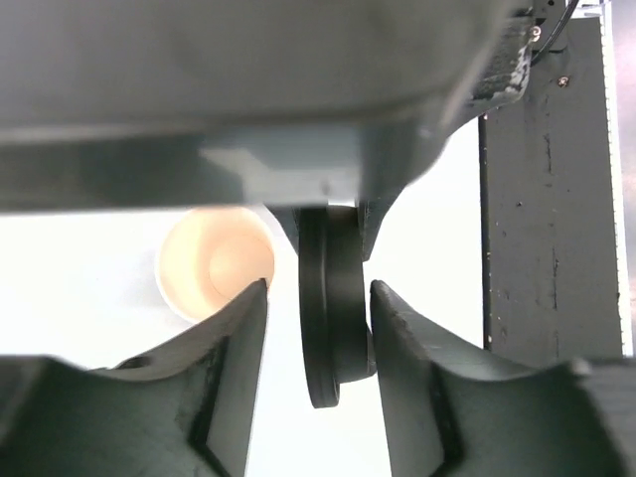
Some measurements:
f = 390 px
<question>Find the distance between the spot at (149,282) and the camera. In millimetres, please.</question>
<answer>362</answer>
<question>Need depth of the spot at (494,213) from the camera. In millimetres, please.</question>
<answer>363</answer>
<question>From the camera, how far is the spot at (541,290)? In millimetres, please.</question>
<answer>355</answer>
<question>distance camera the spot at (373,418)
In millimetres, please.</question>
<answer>347</answer>
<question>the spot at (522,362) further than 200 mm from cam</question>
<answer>yes</answer>
